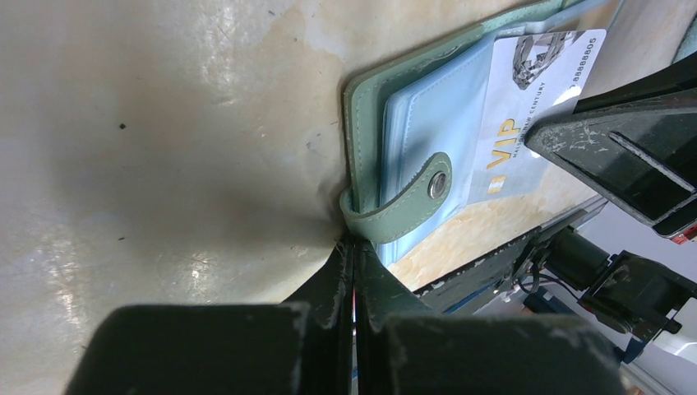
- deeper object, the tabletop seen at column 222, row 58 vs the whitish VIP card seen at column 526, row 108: the whitish VIP card
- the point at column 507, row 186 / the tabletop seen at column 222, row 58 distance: 170mm
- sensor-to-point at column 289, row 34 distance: 81mm
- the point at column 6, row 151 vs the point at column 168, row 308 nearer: the point at column 168, row 308
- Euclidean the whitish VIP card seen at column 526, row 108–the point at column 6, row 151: 168mm
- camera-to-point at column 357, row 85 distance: 99mm
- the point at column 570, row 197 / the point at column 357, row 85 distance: 409mm
